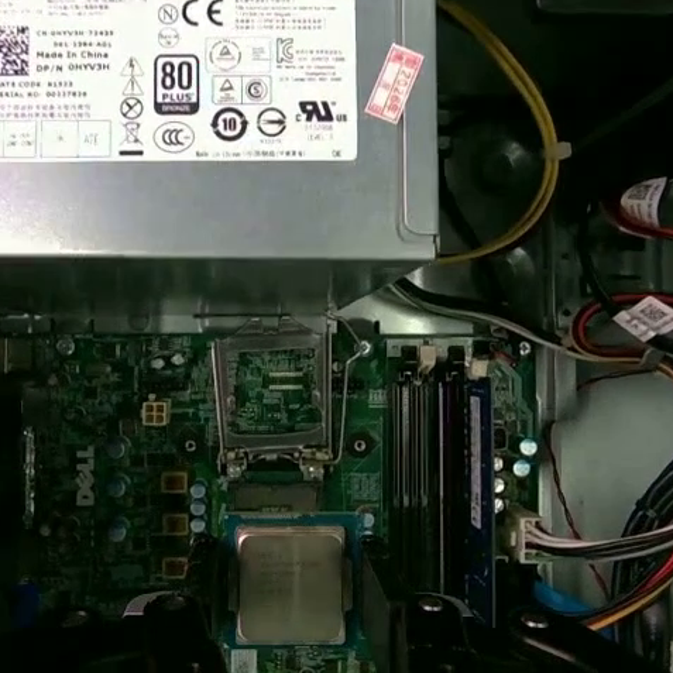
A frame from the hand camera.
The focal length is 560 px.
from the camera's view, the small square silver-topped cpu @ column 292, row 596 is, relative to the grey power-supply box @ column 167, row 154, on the right.
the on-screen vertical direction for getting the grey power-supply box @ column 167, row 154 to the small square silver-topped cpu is down
